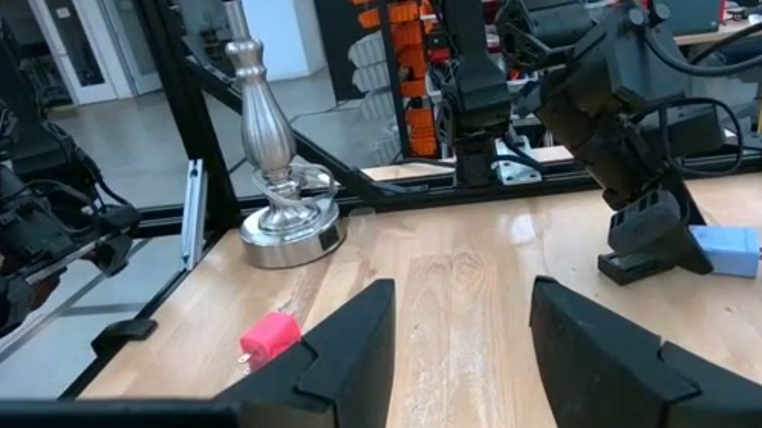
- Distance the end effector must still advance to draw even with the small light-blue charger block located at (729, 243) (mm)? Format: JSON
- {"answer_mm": 286}
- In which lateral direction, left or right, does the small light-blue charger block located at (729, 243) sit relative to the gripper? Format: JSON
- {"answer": "right"}
